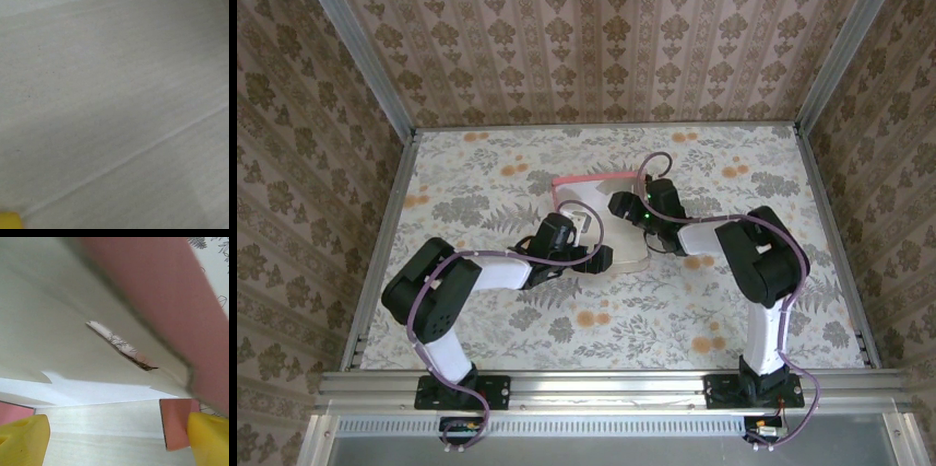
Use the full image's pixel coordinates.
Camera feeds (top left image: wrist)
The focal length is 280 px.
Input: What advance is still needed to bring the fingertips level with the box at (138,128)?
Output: 1.7 inches
